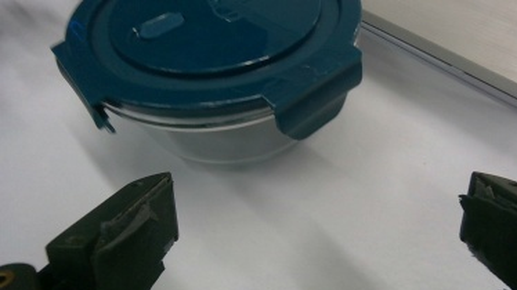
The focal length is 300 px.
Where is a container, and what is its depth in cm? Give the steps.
Location: (231, 72)
Edge pixels: (68, 81), (360, 81)
Span in pixels = 360 - 68 = 292 px
Physical span ≈ 12.7 cm
Depth = focal length × physical span / span in pixels = 300 × 12.7 / 292 = 13.0 cm
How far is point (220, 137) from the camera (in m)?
0.141
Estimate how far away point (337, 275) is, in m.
0.147
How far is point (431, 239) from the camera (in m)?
0.155
